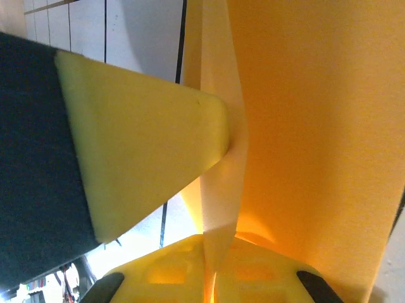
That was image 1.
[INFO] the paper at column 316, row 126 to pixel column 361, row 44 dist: 1 inch
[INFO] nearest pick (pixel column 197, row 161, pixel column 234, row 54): Pixel column 197, row 161
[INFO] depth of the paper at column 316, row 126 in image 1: 3 inches
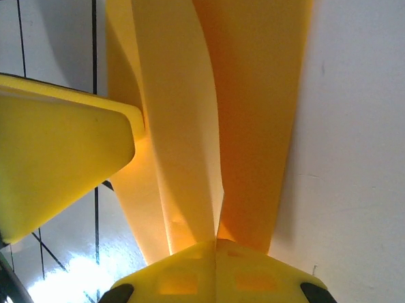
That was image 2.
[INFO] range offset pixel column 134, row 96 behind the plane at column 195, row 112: 1 inch
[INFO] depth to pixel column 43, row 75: 7 inches
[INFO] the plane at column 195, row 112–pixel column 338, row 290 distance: 3 inches
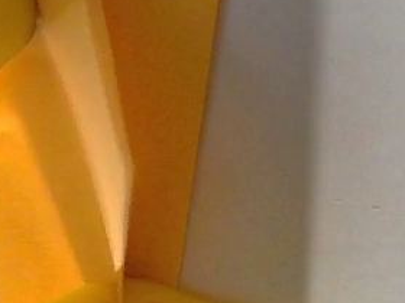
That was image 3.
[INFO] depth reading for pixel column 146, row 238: 4 inches
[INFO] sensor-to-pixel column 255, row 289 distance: 3 inches
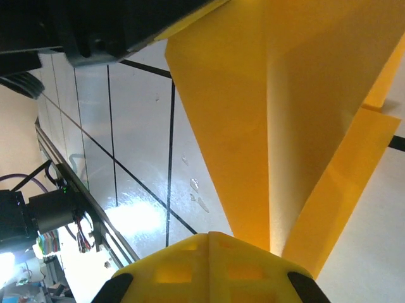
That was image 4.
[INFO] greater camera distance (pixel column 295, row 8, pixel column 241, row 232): Pixel column 241, row 232
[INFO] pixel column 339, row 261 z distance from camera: 4 inches
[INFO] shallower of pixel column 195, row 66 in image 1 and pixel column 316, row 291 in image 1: Pixel column 316, row 291 in image 1
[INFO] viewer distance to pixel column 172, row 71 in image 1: 5 inches
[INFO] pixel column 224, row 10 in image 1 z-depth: 4 inches
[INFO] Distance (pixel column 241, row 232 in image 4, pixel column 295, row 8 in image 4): 4 inches
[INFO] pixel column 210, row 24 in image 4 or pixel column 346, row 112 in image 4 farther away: Pixel column 210, row 24 in image 4
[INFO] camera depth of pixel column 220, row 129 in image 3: 3 inches
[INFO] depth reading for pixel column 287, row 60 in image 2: 3 inches
